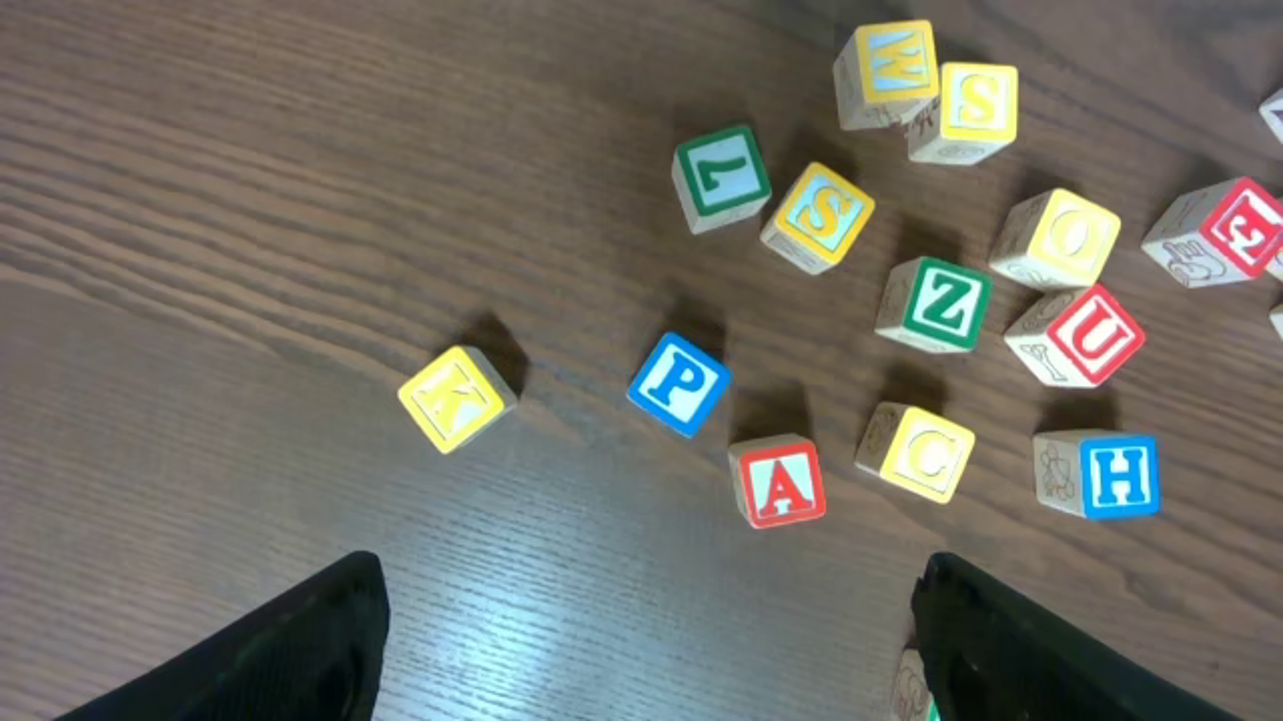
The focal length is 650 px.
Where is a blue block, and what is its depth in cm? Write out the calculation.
Position in the image: (1119, 457)
Edge pixels: (1118, 436), (1122, 516)
Span in pixels = sqrt((1122 - 1118)^2 + (516 - 436)^2) = 80 px
Real span ≈ 3.1 cm
Depth = focal length * real span / span in pixels = 650 * 3.1 / 80 = 25.2 cm
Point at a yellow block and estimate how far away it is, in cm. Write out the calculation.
Position in the image: (929, 451)
Edge pixels: (912, 491), (942, 419)
Span in pixels = sqrt((942 - 912)^2 + (491 - 419)^2) = 78 px
Real span ≈ 3.0 cm
Depth = focal length * real span / span in pixels = 650 * 3.0 / 78 = 25.0 cm
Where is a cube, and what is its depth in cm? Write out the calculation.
Position in the image: (816, 221)
Edge pixels: (791, 262), (845, 180)
Span in pixels = sqrt((845 - 791)^2 + (262 - 180)^2) = 98 px
Real span ≈ 3.7 cm
Depth = focal length * real span / span in pixels = 650 * 3.7 / 98 = 24.5 cm
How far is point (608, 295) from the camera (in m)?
0.276
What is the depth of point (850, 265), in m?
0.279
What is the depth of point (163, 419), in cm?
27.1
